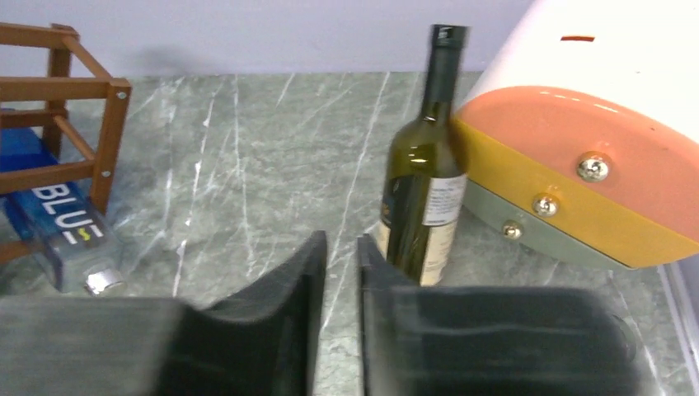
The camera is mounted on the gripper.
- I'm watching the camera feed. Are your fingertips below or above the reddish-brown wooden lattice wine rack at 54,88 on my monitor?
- In the shot, the fingertips are below the reddish-brown wooden lattice wine rack at 54,88.
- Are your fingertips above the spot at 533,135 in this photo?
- No.
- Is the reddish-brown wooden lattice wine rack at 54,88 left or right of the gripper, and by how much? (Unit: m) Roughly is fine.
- Roughly 0.27 m left for the reddish-brown wooden lattice wine rack at 54,88.
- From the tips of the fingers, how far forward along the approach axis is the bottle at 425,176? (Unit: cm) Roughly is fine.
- It's 12 cm.
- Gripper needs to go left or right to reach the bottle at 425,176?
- I'm going with right.
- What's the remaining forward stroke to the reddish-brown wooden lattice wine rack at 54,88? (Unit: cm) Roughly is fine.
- Around 20 cm forward.
